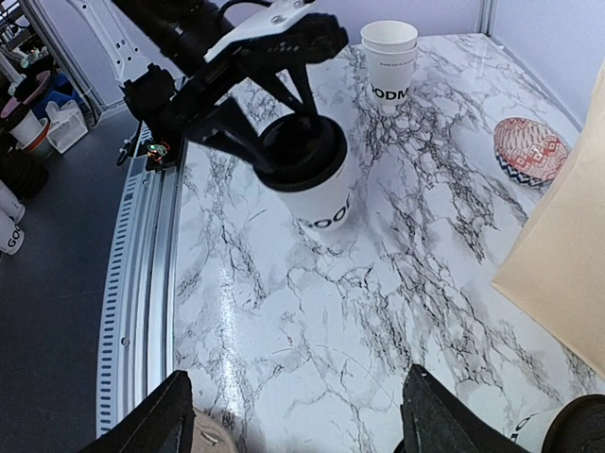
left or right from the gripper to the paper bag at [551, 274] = right
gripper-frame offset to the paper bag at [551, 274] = 23.3 cm to the right; 5.4 cm down; 12.5 cm forward
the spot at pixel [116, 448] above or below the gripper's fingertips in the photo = below
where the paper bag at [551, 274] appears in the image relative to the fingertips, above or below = above
